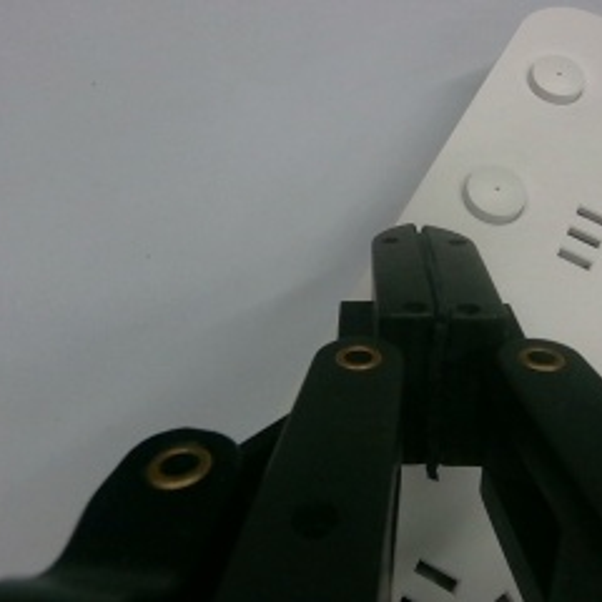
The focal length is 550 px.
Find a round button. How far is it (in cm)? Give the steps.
Pixel: (555, 76)
Endpoints: (530, 80), (583, 80)
Size in the image = 583 - 530 = 53 px
True size ≈ 1.4 cm
Depth = focal length * true size / size in the image = 550 * 1.4 / 53 = 14.5 cm
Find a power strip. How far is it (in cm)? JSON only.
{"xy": [583, 174], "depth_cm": 13.4}
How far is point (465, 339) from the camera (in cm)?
8.2
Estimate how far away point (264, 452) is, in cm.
7.0
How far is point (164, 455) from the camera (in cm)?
6.3
